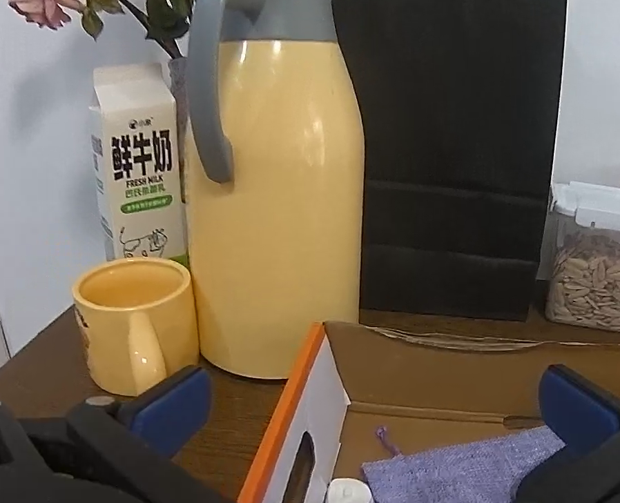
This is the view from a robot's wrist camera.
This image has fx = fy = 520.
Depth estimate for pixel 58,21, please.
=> 38.2 cm
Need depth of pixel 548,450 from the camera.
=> 29.3 cm
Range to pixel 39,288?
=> 75.7 cm
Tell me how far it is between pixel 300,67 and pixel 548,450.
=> 30.6 cm
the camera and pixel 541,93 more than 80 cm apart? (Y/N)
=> N
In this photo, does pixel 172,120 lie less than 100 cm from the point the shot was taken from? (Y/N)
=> Y
